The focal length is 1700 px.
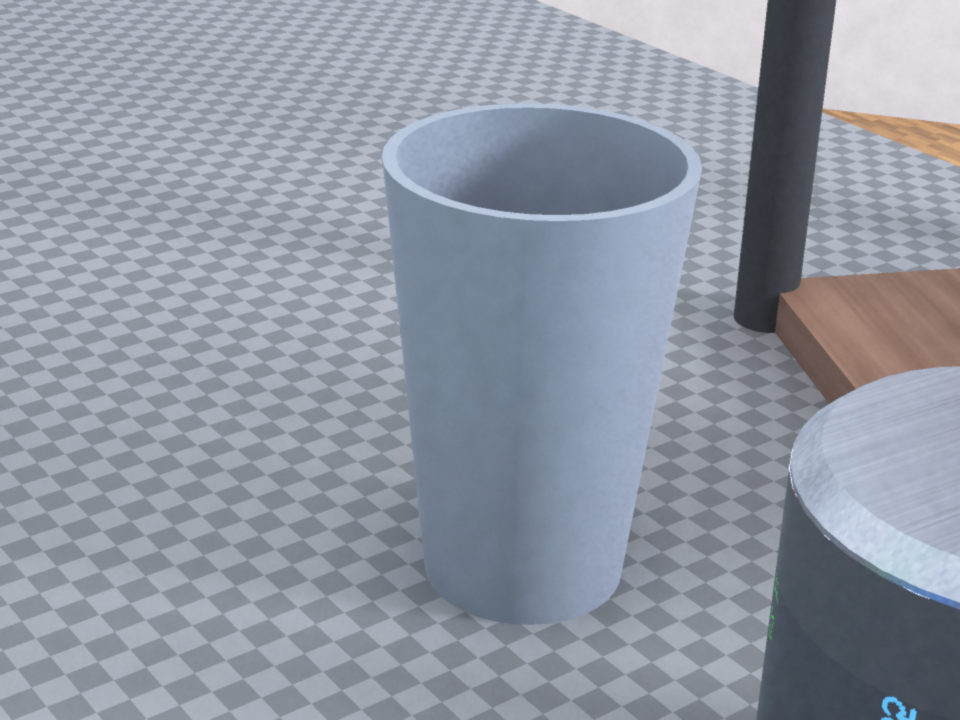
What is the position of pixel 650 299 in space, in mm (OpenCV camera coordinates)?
(37, -13, 369)

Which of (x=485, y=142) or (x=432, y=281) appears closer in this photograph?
(x=432, y=281)

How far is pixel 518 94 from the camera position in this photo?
2.443ft

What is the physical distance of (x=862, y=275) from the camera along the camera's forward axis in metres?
0.555

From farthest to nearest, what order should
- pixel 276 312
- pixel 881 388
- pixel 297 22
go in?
pixel 297 22, pixel 276 312, pixel 881 388

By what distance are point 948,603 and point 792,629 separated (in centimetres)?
3.2

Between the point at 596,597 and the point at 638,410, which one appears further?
the point at 596,597

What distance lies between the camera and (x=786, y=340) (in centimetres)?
53.8

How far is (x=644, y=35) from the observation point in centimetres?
313.7

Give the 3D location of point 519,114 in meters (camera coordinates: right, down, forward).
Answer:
(0.009, -0.059, 0.407)

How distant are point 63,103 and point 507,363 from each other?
411 millimetres

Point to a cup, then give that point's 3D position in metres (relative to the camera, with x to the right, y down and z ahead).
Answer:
(533,341), at (0.011, -0.004, 0.363)

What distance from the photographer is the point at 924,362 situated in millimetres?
502

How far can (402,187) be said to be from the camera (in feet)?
1.187

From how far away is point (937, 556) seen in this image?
0.732 feet

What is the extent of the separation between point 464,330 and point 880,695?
155mm

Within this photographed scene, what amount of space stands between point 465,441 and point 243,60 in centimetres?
43.4

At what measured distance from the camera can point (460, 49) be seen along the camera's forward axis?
79.8 centimetres
